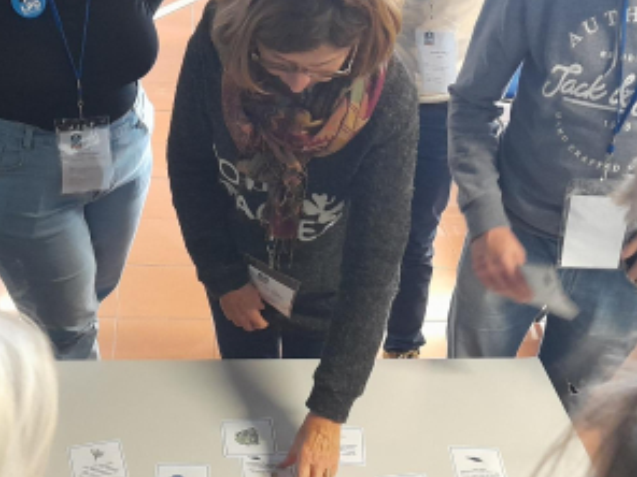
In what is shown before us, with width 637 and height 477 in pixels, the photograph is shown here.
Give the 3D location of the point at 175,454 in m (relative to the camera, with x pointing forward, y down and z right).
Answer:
(1.48, 0.41, -0.27)

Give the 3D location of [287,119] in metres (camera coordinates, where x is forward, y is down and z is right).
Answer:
(1.48, -0.22, -0.06)

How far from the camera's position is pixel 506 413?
5.46 feet

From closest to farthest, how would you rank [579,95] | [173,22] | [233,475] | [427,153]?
[233,475] < [579,95] < [427,153] < [173,22]

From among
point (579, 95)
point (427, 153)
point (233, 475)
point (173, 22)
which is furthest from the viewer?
point (173, 22)

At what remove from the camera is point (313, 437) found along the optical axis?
146 cm

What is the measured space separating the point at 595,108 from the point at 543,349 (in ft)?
2.22

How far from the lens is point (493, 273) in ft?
6.24

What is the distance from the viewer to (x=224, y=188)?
172 cm

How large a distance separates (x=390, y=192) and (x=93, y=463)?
0.76 m

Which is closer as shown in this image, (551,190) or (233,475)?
(233,475)

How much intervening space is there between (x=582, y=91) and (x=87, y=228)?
1330 millimetres

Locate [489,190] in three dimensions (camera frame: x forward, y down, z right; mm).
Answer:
(1942, -111, 405)

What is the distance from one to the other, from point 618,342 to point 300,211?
37.6 inches

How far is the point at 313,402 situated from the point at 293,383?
17 cm

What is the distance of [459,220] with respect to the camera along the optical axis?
4110 millimetres

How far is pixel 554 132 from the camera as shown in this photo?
191 centimetres

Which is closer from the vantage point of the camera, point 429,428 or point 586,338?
point 429,428

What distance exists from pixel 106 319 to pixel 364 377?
1.96 metres

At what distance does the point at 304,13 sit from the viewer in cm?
135

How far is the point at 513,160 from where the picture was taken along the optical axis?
2028mm

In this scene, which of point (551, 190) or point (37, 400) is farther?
point (551, 190)

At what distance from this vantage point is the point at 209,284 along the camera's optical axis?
5.84 feet
